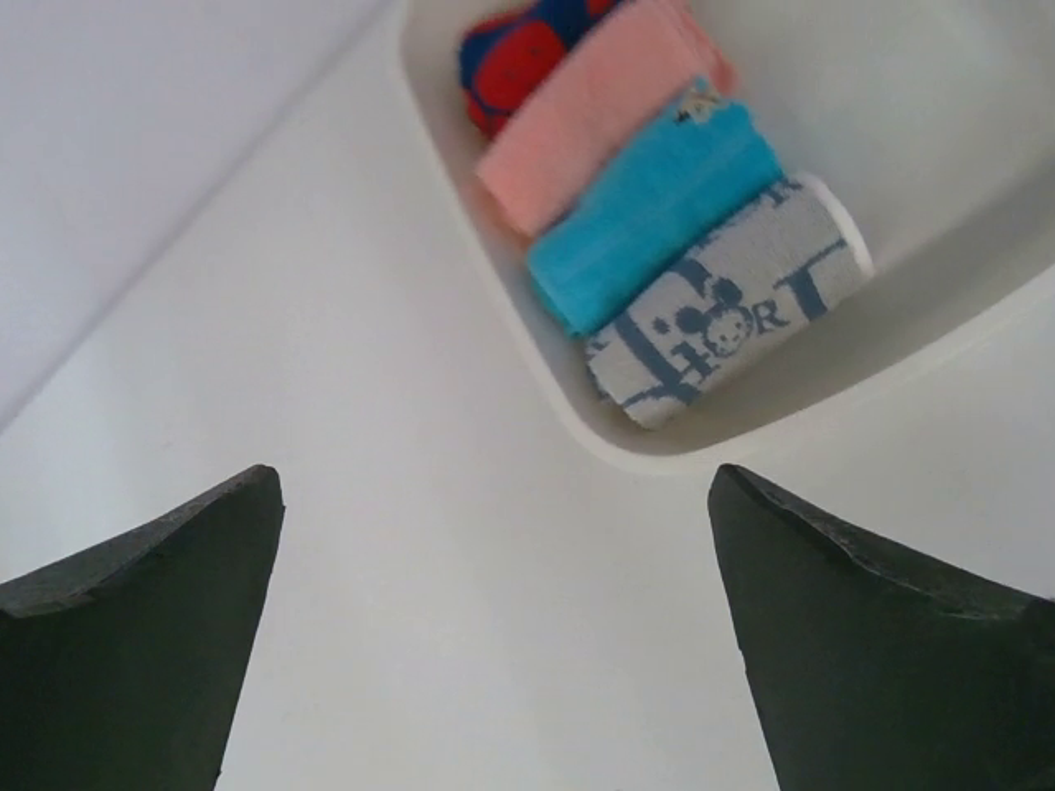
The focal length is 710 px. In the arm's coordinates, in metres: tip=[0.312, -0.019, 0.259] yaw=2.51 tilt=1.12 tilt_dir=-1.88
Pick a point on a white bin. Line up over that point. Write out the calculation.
White bin: pixel (1052, 165)
Going straight down, the gripper lands at: (767, 486)
Gap right in the image ≈ 0.126 m
Gap up in the image ≈ 0.137 m
Image right, in the arm's axes = (cos(yaw), sin(yaw)) = (cos(2.51), sin(2.51)) = (-0.807, 0.590)
Image up, in the arm's axes = (-sin(yaw), cos(yaw)) = (-0.590, -0.807)
Move = gap right × image right + gap up × image up = 0.126 × (-0.807, 0.590) + 0.137 × (-0.590, -0.807) = (-0.183, -0.036) m
Target = tip + move = (0.312, -0.019) + (-0.183, -0.036) = (0.129, -0.055) m
Distance to move = √((-0.183)² + (-0.036)²) = 0.187 m
Lined up already (within 0.02 m)? 0.187 ≥ 0.02, so no
